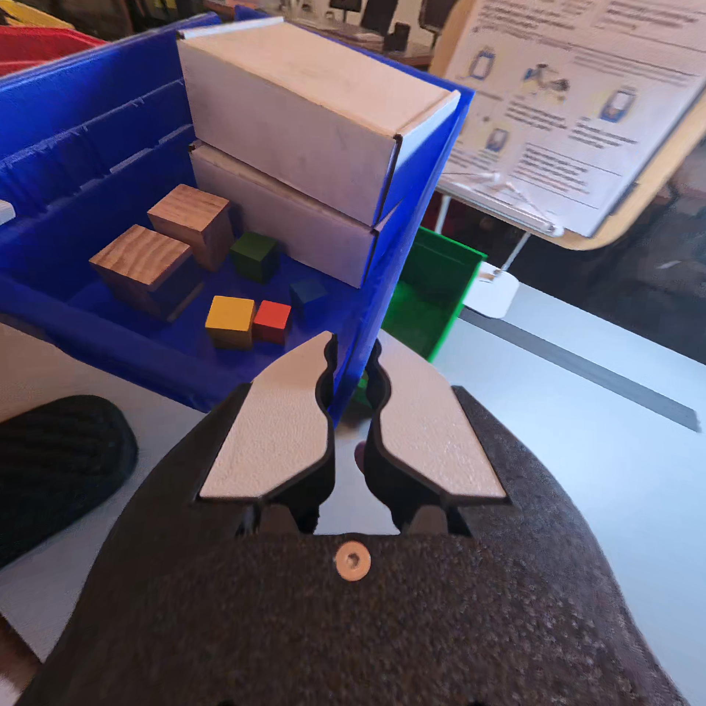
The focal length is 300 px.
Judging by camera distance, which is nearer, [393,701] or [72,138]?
[393,701]

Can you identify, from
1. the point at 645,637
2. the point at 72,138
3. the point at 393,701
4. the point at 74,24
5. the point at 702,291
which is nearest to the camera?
the point at 393,701

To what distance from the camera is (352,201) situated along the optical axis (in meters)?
0.189

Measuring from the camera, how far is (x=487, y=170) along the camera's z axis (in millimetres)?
435

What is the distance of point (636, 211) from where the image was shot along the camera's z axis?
0.381 m

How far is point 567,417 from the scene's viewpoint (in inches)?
16.32

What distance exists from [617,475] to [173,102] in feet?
1.942

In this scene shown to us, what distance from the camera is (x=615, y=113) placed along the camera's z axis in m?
0.361

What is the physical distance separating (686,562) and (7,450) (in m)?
0.687

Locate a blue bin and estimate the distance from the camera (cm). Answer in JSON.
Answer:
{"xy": [76, 125], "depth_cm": 16.9}

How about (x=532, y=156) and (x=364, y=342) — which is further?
(x=532, y=156)

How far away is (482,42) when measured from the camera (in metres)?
0.396

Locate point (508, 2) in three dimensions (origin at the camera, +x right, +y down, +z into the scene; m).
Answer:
(0.196, -0.442, 0.373)

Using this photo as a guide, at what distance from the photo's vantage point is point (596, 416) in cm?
42.3

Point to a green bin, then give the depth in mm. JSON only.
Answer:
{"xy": [431, 290], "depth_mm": 534}

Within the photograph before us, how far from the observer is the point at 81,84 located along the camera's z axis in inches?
6.50

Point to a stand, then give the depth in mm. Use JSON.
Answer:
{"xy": [573, 107], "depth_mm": 376}

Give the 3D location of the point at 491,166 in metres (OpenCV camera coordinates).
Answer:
(0.202, -0.272, 0.433)

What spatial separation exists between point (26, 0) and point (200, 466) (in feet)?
19.653

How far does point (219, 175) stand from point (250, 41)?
79 mm
